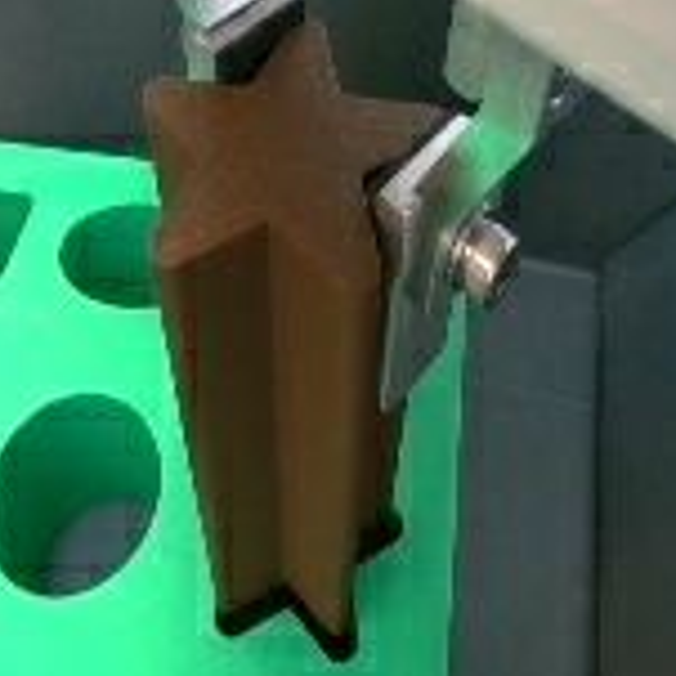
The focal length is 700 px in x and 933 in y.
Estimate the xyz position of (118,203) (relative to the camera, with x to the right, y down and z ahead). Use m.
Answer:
(-0.082, -0.038, 0.260)

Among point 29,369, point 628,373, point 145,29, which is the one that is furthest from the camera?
point 145,29

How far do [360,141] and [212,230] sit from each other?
31mm

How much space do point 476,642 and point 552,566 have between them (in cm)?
3.7

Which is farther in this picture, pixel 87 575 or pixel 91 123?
pixel 91 123

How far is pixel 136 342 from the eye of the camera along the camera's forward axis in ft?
0.749

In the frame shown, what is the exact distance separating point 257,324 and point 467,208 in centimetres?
3.9

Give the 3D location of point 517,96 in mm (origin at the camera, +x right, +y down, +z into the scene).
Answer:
(25, -25, 102)

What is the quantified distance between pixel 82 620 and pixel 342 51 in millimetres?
201

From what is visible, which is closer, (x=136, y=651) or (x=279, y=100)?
(x=279, y=100)

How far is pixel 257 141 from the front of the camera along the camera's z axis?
5.01 inches

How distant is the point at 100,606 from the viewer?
0.184 metres

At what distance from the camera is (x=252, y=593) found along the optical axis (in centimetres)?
17.4

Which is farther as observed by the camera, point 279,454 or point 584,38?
point 279,454

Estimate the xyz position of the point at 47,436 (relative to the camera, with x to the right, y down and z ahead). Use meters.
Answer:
(-0.095, 0.024, 0.221)

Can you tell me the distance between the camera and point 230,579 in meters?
0.166

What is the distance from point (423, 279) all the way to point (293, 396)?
1.25 inches

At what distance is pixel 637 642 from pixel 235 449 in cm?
15.2

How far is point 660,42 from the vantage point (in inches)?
2.86

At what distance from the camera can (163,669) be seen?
176 mm

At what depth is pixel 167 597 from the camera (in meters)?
0.186

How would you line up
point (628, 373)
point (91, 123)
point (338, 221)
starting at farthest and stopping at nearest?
point (91, 123)
point (628, 373)
point (338, 221)

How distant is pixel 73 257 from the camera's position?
0.259 m
